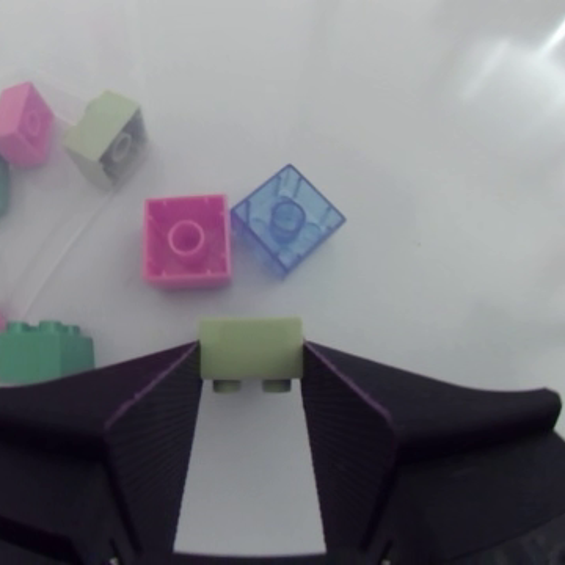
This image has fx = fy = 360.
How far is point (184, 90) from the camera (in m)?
0.172
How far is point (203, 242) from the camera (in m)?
0.126
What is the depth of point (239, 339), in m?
0.100
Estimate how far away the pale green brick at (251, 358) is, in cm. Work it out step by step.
Real size ~ 1.8 cm
Edges: (251, 319), (251, 380)
Size in the image = 380 - 319 = 61 px
Depth = focal length * real size / size in the image = 360 * 1.8 / 61 = 10.6 cm
